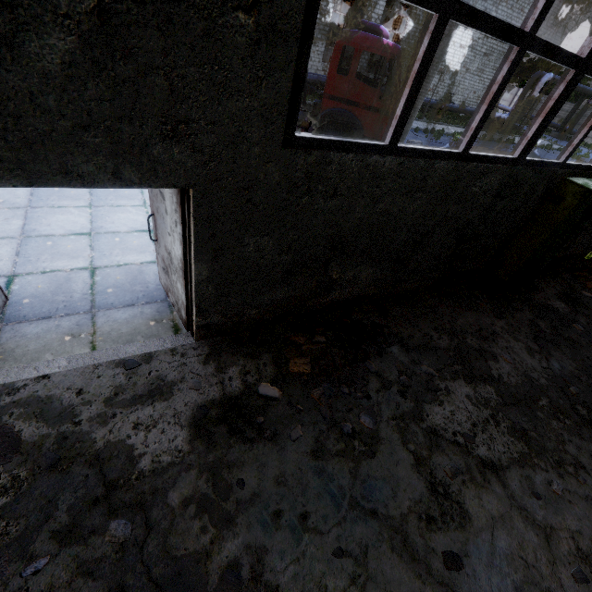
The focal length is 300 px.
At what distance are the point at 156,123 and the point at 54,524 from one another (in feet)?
11.0

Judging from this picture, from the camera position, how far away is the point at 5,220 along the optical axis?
5191 mm

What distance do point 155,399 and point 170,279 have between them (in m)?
1.59

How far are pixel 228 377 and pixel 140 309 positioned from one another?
179 cm

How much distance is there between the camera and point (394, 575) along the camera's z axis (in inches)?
107

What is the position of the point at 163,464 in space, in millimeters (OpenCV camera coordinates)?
(-1329, 1690, 2963)

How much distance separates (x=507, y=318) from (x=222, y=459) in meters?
6.07

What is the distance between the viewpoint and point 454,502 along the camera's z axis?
3287mm

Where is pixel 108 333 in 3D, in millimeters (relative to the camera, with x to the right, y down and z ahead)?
(-2541, 508, 4016)

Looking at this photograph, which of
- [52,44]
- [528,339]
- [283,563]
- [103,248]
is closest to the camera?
[52,44]

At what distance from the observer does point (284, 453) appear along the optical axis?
10.8 feet

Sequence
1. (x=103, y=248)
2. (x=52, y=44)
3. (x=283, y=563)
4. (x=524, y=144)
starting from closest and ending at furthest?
(x=52, y=44), (x=283, y=563), (x=524, y=144), (x=103, y=248)

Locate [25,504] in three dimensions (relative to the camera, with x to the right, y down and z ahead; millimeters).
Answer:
(-2321, 1789, 2539)

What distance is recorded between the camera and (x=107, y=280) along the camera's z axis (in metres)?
4.69

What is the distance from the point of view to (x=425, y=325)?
5.40 metres

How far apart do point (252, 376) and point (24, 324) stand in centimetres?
304

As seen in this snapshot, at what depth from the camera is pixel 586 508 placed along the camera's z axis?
3.56m

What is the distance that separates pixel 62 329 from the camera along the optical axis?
391 cm

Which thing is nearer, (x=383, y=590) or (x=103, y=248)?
(x=383, y=590)

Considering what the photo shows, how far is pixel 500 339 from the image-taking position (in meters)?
5.55

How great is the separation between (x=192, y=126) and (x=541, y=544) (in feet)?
17.5

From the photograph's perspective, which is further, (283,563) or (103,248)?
(103,248)

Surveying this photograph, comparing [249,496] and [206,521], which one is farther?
[249,496]
